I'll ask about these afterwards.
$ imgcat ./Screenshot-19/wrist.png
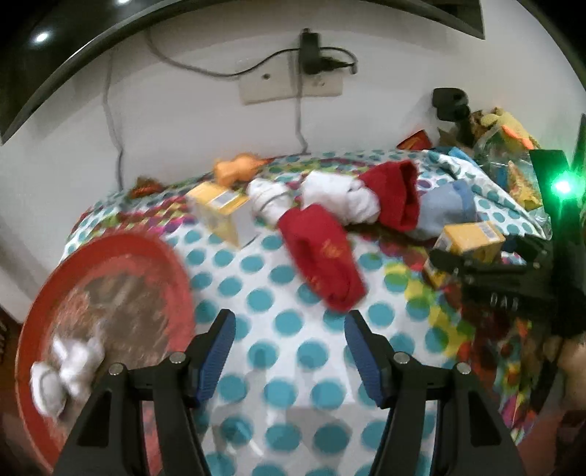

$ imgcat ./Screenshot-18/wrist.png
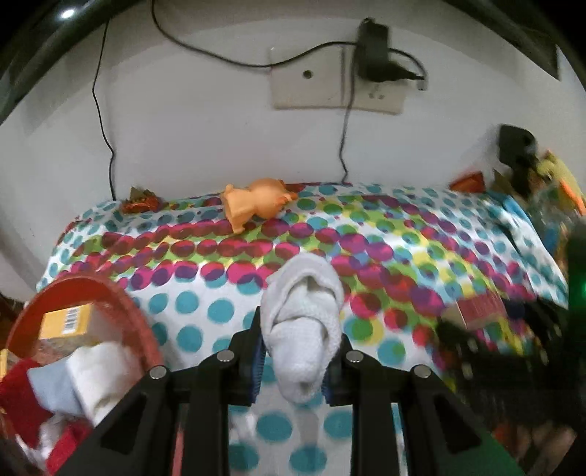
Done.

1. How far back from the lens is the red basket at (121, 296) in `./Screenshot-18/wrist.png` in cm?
13.6 cm.
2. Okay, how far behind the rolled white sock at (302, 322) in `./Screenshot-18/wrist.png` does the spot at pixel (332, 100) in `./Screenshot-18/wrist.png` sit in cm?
12.1 cm.
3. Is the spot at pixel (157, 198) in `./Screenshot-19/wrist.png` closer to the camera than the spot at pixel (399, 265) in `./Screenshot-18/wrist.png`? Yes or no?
No.
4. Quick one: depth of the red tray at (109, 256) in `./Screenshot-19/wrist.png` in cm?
23.8 cm.
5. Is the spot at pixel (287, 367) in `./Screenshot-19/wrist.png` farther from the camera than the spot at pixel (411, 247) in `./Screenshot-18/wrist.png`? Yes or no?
No.
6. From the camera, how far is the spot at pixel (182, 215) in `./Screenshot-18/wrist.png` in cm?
26.1 cm.
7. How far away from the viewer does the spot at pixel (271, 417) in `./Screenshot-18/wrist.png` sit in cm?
11.3 cm.
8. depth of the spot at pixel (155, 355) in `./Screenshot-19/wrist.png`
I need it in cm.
15.4 cm.
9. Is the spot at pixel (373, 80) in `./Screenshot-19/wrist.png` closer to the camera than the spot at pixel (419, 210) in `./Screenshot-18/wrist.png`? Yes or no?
No.
